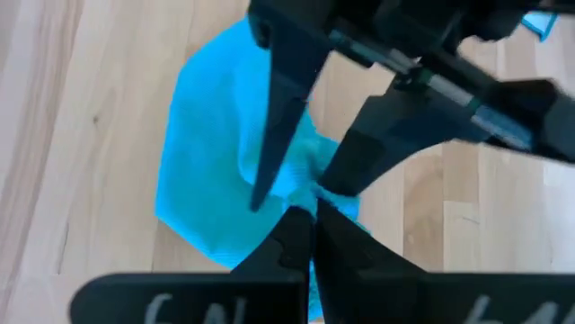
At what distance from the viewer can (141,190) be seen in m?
0.250

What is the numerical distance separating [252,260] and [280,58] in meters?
0.071

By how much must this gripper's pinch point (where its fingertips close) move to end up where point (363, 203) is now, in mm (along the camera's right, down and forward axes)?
(66, 24, 182)

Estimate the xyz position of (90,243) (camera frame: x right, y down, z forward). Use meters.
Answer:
(-0.160, 0.067, 0.236)

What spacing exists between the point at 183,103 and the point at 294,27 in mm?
180

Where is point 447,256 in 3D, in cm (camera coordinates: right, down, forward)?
(16.8, 9.9, 30.2)

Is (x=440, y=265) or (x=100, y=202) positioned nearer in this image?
(x=100, y=202)

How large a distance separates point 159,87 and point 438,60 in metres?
0.236

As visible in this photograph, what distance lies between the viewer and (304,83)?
0.107 metres

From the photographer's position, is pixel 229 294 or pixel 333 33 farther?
pixel 333 33

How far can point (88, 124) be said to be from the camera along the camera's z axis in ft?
0.817

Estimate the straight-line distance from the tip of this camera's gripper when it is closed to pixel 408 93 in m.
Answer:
0.062

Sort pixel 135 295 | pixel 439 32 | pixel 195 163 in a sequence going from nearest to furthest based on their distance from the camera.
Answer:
pixel 135 295 < pixel 439 32 < pixel 195 163

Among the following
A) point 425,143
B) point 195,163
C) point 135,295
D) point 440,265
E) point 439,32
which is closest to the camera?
point 135,295

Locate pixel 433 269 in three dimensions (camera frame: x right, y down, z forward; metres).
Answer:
(0.150, 0.111, 0.296)

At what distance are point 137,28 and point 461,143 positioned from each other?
0.355 metres

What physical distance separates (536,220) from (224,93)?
1.221ft

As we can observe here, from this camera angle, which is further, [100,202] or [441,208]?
[441,208]

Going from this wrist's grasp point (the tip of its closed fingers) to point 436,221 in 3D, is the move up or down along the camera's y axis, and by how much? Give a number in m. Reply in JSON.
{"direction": "down", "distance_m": 0.046}

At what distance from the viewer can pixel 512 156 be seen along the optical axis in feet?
1.108

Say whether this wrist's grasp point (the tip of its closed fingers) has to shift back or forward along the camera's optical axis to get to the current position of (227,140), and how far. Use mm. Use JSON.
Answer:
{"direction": "forward", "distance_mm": 134}

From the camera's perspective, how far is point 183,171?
237 mm

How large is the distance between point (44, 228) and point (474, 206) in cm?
40.9

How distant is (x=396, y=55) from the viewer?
108 mm

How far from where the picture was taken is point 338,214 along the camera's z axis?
0.088m

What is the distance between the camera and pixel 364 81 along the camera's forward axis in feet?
1.023

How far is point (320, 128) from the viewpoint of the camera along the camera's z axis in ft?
0.962
